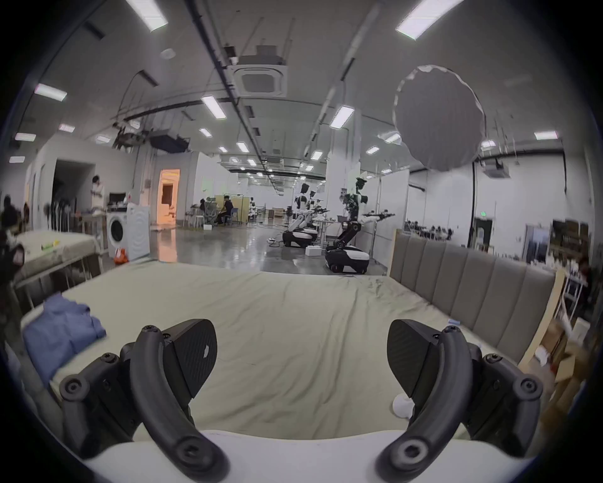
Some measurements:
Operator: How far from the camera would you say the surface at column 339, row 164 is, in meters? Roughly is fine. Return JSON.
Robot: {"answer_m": 6.09}
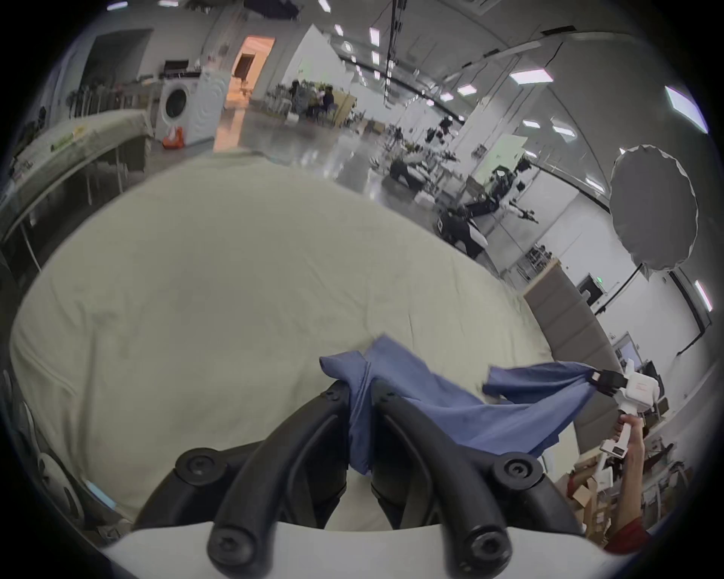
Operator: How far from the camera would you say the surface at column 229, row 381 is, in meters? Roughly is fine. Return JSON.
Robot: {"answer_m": 0.24}
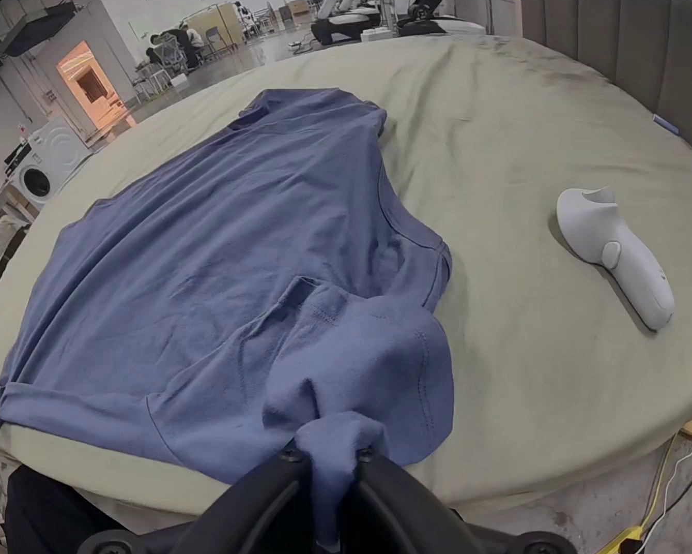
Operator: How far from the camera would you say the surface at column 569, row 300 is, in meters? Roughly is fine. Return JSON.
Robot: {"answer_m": 0.18}
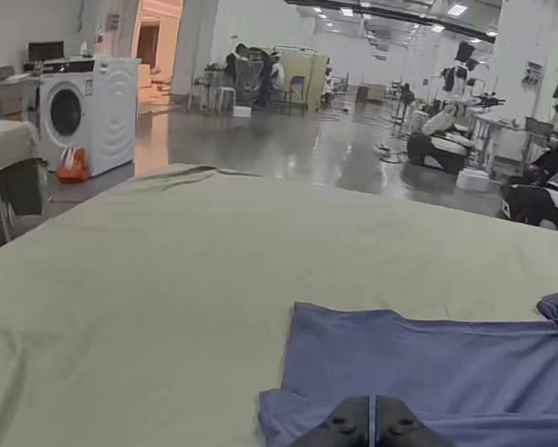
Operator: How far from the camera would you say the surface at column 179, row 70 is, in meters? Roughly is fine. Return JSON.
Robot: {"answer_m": 7.10}
